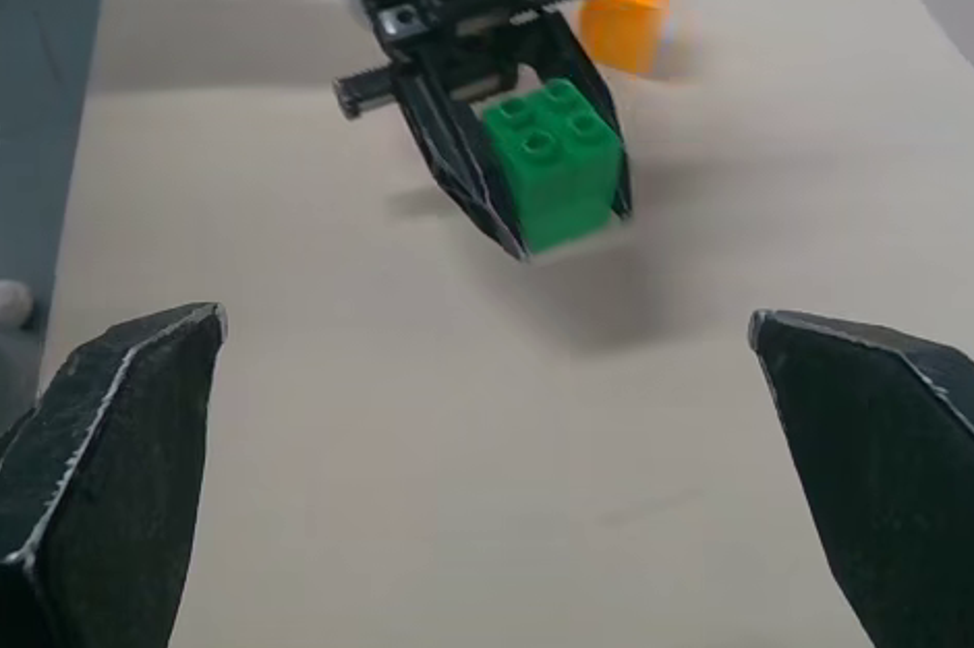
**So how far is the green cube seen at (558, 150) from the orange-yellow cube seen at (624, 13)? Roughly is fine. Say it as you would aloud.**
eleven centimetres

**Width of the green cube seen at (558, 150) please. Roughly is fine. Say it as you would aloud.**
four centimetres

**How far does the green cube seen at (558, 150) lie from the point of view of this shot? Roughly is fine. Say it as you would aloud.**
twenty-five centimetres

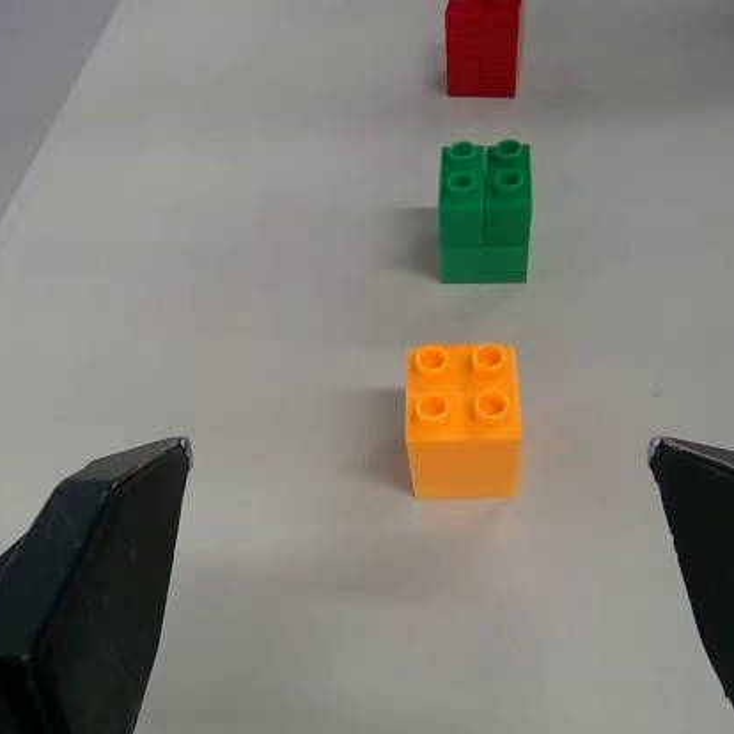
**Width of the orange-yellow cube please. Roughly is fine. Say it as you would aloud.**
three centimetres

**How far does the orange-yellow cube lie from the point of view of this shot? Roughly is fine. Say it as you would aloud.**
nineteen centimetres

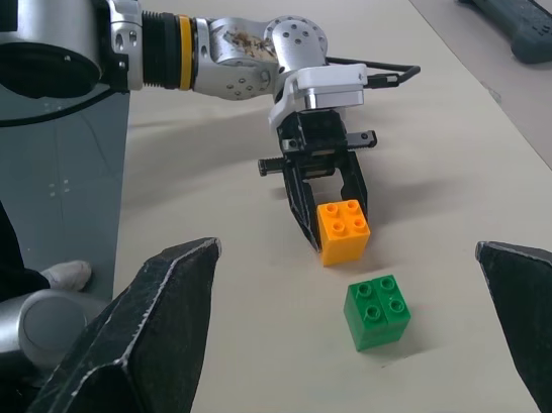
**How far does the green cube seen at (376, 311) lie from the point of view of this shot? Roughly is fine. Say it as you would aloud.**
twenty-four centimetres

